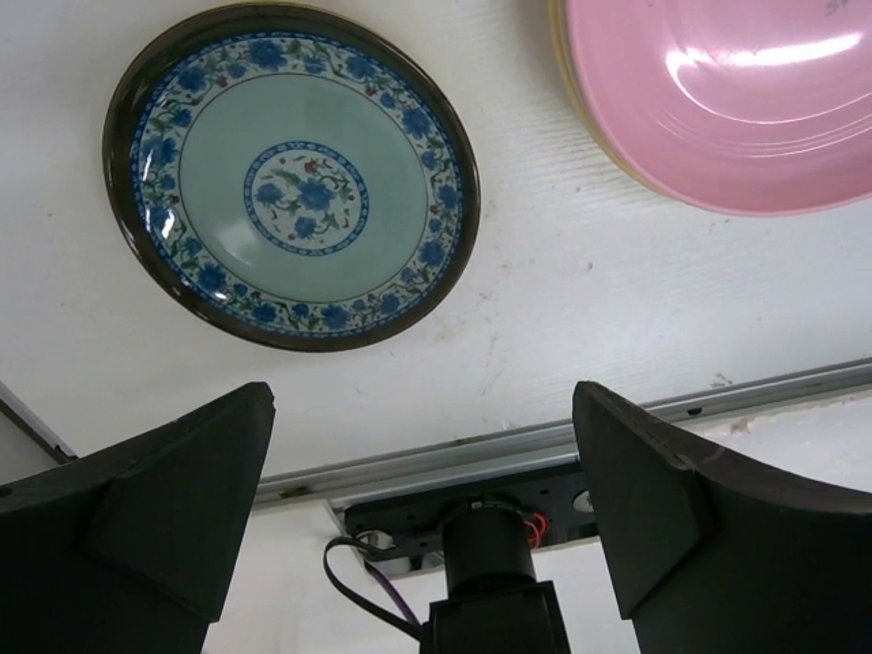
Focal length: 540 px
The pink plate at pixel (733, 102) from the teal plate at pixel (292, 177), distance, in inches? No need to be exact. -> The segment joining the pink plate at pixel (733, 102) and the teal plate at pixel (292, 177) has a length of 7 inches.
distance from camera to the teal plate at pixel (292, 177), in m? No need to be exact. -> From the lens, the teal plate at pixel (292, 177) is about 0.22 metres away.
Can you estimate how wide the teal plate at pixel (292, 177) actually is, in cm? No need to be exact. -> For the teal plate at pixel (292, 177), the width is 15 centimetres.
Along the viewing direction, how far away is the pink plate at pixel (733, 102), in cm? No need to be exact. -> The pink plate at pixel (733, 102) has a depth from the camera of 22 centimetres.
